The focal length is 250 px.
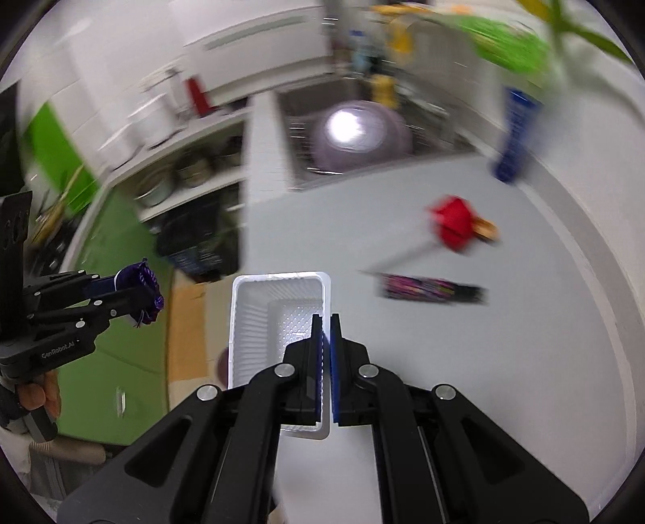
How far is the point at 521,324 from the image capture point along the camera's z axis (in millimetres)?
224

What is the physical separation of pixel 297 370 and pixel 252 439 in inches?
1.33

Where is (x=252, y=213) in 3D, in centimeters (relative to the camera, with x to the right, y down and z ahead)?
(-12.0, -8.3, 40.9)

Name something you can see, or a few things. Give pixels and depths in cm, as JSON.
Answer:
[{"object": "grey countertop", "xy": [423, 362], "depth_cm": 23.3}, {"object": "pouch", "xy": [141, 282], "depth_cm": 15.1}, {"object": "white plastic tray", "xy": [276, 306], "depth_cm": 14.5}]

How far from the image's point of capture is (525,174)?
340 mm

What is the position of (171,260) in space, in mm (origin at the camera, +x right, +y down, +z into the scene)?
(-826, -1, 1180)

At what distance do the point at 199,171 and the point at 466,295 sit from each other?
55.22 inches

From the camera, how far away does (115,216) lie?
970 mm

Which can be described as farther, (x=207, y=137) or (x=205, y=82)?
(x=207, y=137)

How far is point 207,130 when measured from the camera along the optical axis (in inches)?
36.39

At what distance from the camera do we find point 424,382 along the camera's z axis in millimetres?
221

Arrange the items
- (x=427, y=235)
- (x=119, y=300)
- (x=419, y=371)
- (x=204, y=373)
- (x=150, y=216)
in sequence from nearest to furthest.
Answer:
1. (x=119, y=300)
2. (x=419, y=371)
3. (x=427, y=235)
4. (x=204, y=373)
5. (x=150, y=216)

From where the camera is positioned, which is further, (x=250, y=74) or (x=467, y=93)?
(x=250, y=74)

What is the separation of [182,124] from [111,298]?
1.298 meters

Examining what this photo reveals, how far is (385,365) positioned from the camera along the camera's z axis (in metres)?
0.240

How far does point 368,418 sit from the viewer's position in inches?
2.61

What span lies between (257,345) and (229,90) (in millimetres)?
1102

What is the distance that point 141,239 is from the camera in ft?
3.893
